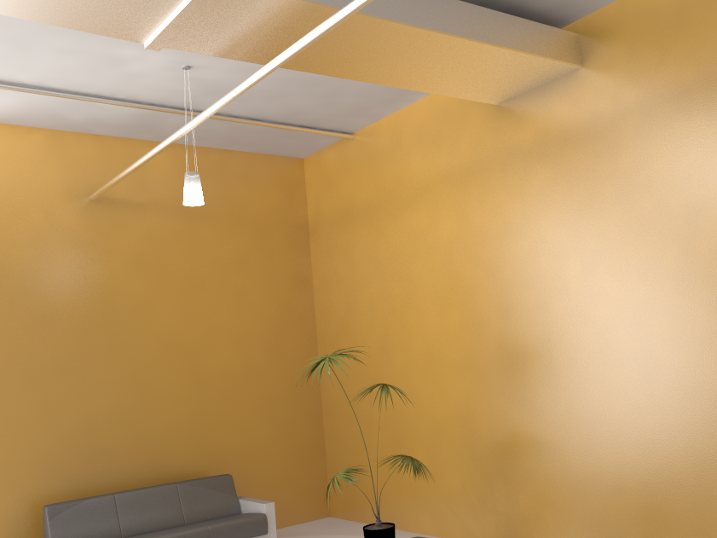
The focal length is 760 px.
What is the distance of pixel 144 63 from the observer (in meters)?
6.54

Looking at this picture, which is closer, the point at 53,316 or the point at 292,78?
the point at 292,78

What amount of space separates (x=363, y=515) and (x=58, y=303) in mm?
4068

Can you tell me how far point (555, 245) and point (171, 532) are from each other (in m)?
4.36

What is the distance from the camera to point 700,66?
540 cm

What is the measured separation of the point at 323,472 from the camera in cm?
926

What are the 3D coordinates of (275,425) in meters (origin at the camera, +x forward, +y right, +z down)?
(8.99, -0.98, 1.85)

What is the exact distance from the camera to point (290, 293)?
9.37 metres

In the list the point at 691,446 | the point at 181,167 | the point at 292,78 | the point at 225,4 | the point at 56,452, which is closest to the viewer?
the point at 225,4

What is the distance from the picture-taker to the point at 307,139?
29.5ft

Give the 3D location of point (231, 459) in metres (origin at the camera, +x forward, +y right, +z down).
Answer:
(8.60, -1.43, 2.16)

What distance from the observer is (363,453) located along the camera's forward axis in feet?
28.5

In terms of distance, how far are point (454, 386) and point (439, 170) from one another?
2179 millimetres

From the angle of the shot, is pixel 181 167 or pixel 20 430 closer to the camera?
pixel 20 430

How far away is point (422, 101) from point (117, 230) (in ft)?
11.6

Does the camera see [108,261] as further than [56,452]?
Yes

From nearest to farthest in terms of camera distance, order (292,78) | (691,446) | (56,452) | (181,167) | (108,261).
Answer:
1. (691,446)
2. (292,78)
3. (56,452)
4. (108,261)
5. (181,167)

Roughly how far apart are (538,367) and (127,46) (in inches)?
173

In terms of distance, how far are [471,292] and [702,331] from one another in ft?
7.81

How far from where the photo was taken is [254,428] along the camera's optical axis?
8815 millimetres

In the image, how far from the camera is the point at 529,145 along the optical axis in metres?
6.70

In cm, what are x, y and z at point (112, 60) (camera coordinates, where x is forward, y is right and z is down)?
(642, -206, -175)

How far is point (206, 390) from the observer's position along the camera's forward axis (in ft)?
28.0
